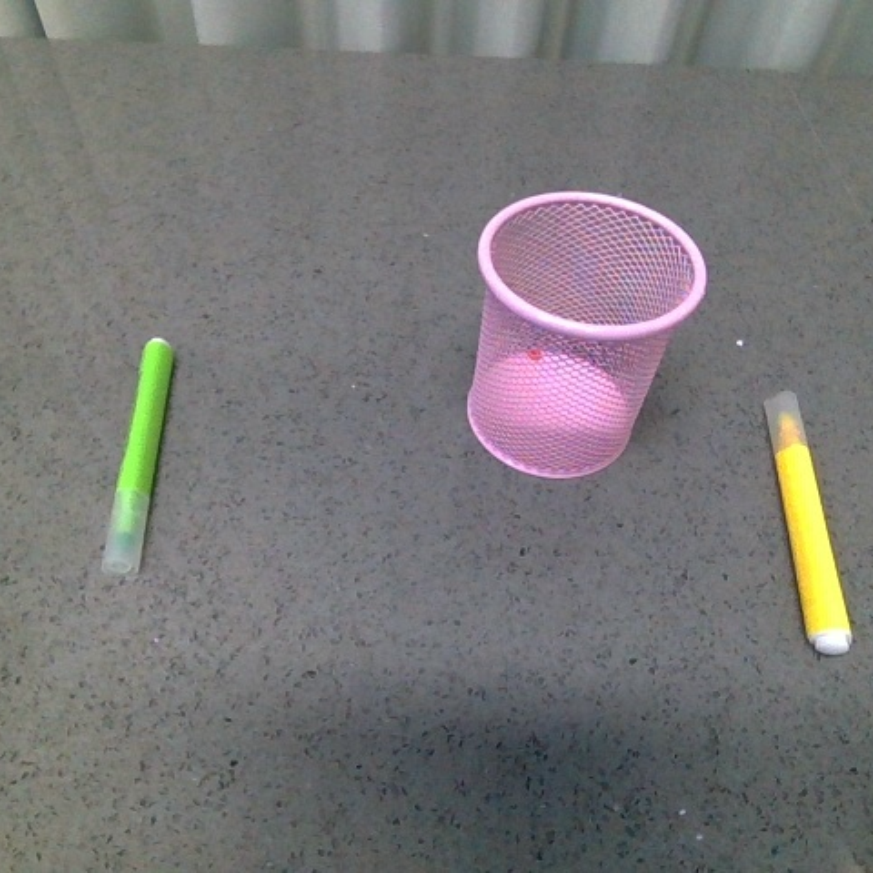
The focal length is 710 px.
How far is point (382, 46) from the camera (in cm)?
61.7
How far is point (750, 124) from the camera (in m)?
0.543
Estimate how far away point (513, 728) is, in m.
0.268
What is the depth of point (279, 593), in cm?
30.0
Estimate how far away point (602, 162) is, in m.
0.505
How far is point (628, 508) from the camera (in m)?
0.328
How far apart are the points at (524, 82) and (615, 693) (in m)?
0.496
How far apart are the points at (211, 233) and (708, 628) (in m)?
0.361
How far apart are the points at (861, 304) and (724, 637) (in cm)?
24.5
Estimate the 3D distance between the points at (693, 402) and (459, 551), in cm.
15.4
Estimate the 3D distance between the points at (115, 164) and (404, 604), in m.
0.387
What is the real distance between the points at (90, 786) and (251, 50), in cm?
58.3
